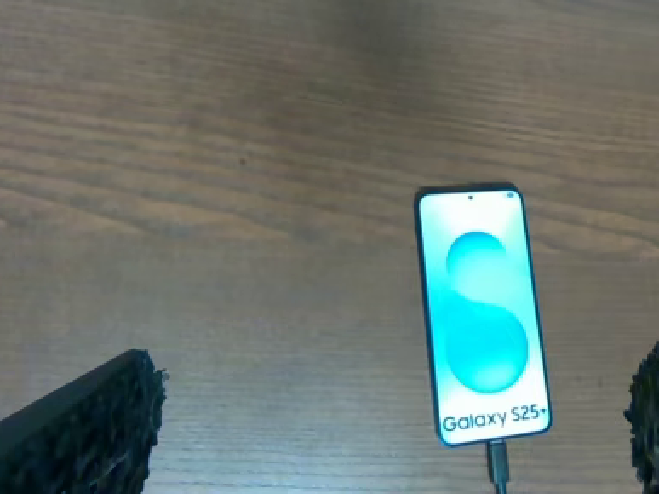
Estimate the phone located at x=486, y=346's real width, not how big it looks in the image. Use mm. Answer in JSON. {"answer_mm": 74}
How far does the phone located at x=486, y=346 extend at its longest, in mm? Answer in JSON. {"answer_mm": 158}
